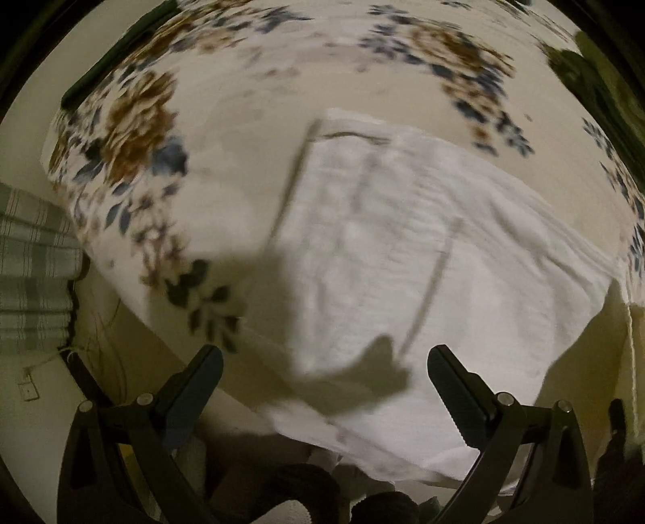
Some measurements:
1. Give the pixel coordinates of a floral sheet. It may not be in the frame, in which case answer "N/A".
(242, 101)
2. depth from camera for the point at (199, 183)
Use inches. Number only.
6
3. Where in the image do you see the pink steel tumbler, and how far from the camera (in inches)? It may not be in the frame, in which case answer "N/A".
N/A
